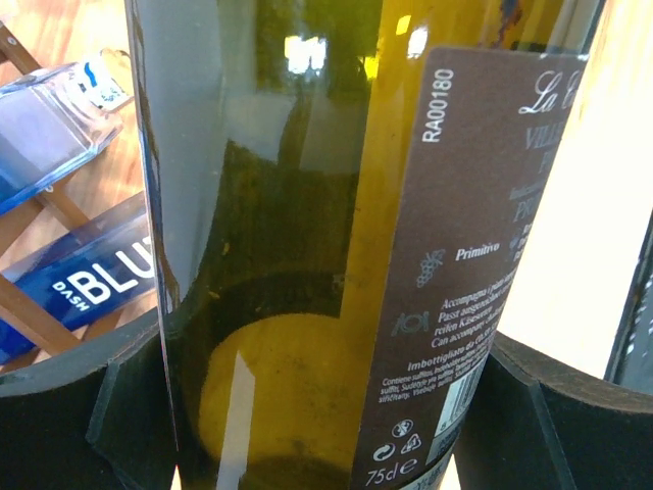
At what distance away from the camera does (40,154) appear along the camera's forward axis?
0.908ft

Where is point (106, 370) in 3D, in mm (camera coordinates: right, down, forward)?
(-41, 23, 80)

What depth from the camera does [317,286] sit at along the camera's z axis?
64 millimetres

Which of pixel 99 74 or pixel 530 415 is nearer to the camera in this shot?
pixel 530 415

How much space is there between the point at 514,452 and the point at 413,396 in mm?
31

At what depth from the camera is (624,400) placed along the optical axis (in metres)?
0.069

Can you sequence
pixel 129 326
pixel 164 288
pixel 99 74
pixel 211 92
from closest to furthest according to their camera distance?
1. pixel 211 92
2. pixel 164 288
3. pixel 129 326
4. pixel 99 74

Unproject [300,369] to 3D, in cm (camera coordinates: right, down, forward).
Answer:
(-0.4, 2.0, 7.0)

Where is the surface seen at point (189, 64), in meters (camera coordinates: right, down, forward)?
(-0.017, -0.023, 0.056)

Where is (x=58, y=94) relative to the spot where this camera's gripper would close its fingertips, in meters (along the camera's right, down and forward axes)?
(-0.158, -0.110, 0.112)

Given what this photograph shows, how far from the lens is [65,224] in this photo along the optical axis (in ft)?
1.221

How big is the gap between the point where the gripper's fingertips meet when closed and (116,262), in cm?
22.6

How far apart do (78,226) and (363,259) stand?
383 mm

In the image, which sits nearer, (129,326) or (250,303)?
(250,303)

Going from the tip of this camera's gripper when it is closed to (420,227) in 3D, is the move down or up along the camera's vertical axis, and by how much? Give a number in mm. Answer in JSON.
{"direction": "up", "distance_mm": 22}

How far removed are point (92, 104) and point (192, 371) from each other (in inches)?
9.90

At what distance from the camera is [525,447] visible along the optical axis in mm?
82

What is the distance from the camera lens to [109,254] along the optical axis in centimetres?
31.4

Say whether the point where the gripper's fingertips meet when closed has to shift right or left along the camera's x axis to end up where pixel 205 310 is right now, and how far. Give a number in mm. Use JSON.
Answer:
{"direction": "left", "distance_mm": 17}

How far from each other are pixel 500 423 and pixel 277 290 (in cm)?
6.1

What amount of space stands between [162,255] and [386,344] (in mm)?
39

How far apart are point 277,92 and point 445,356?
1.89 inches

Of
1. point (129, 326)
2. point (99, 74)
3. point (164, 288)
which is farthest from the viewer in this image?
point (99, 74)

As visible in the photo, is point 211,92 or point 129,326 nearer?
point 211,92

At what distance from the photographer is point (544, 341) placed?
312 mm

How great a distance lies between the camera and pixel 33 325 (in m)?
0.299

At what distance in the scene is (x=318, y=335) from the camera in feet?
0.219
